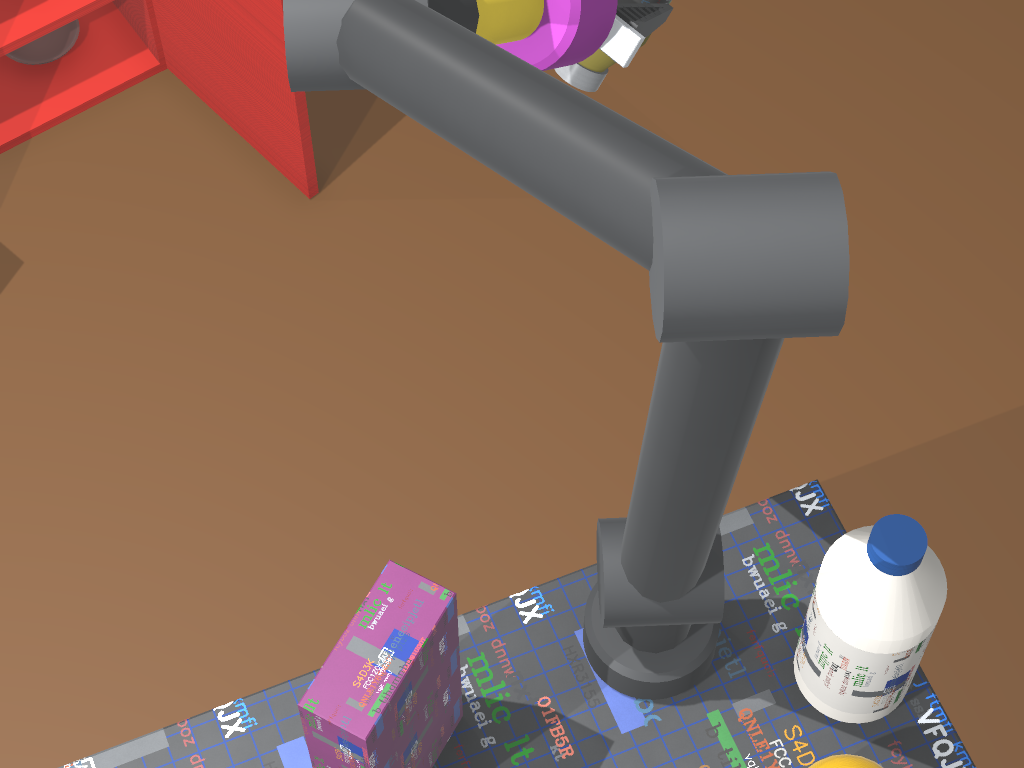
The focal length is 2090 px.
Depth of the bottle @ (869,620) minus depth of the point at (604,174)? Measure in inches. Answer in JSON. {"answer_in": 12.6}
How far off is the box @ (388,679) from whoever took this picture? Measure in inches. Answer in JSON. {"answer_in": 41.7}
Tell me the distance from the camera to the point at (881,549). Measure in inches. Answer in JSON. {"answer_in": 43.1}
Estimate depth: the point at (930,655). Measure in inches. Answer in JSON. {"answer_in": 84.6}
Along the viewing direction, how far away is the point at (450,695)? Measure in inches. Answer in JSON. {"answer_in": 46.4}
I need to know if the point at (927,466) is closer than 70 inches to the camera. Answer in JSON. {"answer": false}
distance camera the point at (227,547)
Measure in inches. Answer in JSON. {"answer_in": 87.1}
